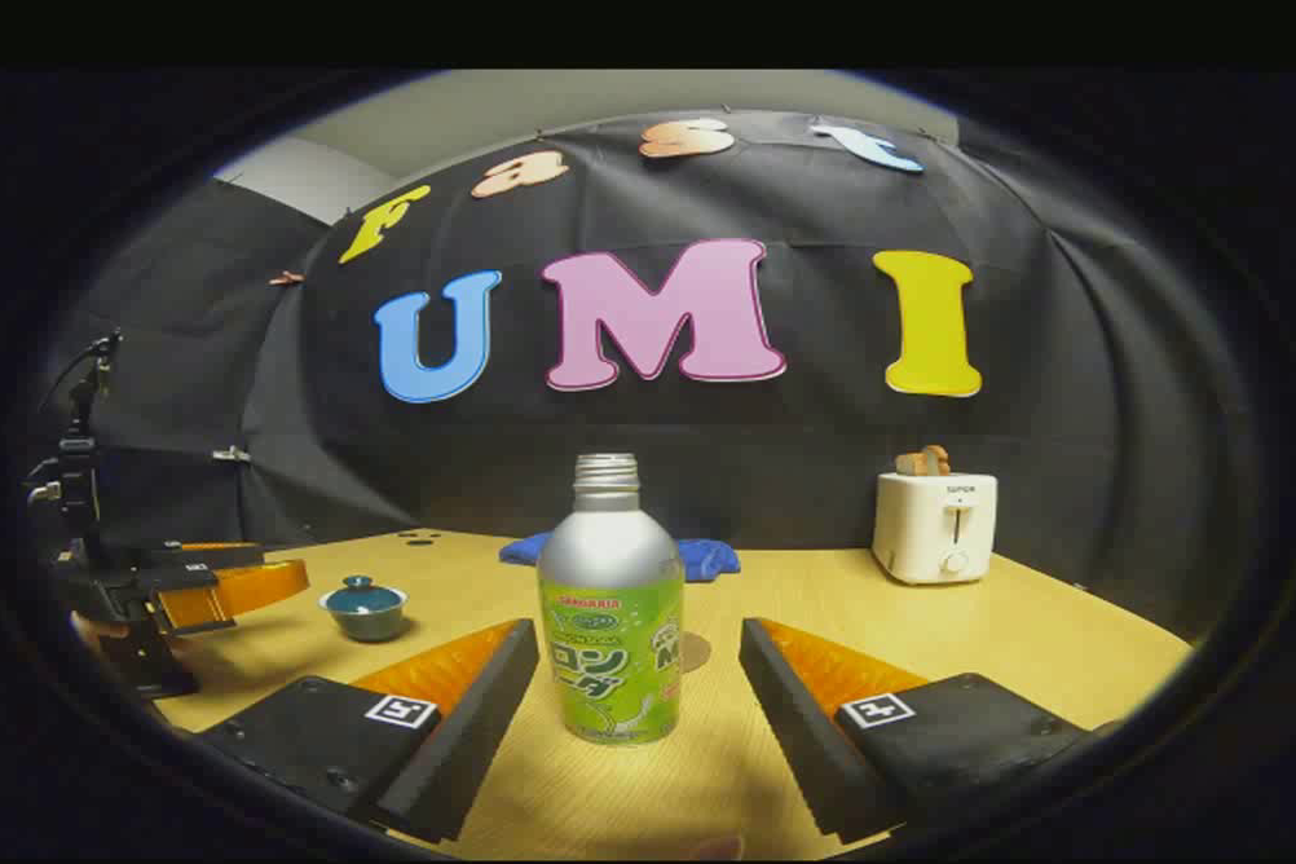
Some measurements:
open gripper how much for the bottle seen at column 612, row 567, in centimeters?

~7.0 cm

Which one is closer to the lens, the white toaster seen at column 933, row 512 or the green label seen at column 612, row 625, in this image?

the green label

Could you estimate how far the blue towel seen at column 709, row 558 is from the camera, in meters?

~0.571 m

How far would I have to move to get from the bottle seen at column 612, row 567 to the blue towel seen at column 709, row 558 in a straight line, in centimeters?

~41.4 cm

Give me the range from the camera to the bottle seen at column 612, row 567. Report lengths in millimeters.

~182 mm

